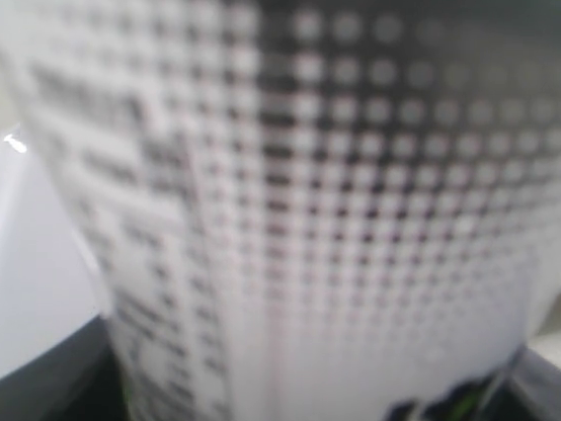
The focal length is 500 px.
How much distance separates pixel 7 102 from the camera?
1.013 feet

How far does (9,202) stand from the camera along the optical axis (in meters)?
0.224

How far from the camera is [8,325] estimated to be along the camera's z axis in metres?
0.169

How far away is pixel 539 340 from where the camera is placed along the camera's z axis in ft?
0.572

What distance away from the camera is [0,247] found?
0.656 ft

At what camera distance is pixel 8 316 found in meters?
0.173

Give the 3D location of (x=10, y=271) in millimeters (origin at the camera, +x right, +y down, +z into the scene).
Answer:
(-99, 22, 190)

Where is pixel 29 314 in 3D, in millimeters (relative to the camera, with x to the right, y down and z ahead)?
(-84, 35, 174)

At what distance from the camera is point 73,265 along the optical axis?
0.195 m

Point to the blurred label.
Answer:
[325,213]

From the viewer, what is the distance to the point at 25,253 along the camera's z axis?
0.198 m
